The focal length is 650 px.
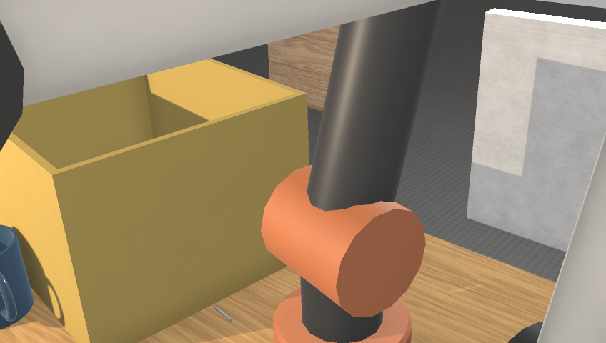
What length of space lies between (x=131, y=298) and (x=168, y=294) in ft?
0.145

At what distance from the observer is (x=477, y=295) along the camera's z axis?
76.2cm

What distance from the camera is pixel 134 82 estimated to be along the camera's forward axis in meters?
1.041

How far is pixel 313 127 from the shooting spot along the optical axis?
111.64 inches

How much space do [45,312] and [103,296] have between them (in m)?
0.145

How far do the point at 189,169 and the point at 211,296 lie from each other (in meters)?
0.167

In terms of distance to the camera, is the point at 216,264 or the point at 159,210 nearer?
the point at 159,210

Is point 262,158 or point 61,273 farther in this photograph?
point 262,158

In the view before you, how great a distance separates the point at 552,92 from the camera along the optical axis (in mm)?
1769

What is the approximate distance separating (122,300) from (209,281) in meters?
0.108

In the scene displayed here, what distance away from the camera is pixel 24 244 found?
75.7cm

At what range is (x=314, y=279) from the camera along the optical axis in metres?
0.599

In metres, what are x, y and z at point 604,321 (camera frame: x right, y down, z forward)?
(0.201, 0.100, 0.436)

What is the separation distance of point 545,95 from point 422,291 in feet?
3.904

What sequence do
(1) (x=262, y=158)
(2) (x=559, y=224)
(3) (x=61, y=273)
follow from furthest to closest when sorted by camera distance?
(2) (x=559, y=224) > (1) (x=262, y=158) > (3) (x=61, y=273)

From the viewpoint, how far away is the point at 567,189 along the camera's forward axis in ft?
6.038

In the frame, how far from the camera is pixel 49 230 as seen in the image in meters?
0.649

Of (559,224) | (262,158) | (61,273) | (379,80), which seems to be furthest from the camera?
(559,224)

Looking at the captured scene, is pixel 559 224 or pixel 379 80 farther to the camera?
pixel 559 224

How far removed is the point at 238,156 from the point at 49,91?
0.480 m

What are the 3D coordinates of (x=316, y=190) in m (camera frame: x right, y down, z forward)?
(0.012, 0.017, 0.601)

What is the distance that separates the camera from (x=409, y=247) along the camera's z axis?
0.611 meters

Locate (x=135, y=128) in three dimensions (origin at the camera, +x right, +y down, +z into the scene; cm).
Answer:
(-27.3, -7.1, 106.8)
